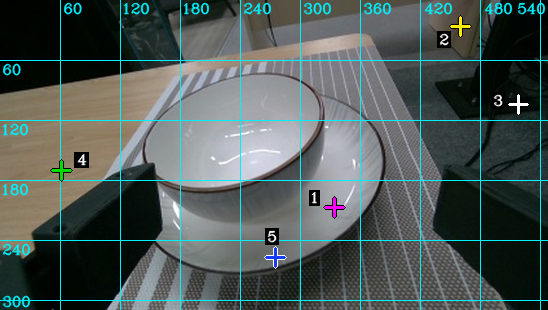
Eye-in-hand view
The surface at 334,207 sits 19.4 cm from the camera.
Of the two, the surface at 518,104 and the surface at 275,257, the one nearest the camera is the surface at 275,257.
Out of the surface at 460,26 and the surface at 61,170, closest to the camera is the surface at 61,170.
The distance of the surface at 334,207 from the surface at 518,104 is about 138.4 cm.
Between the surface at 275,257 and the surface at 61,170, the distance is 28.1 cm.
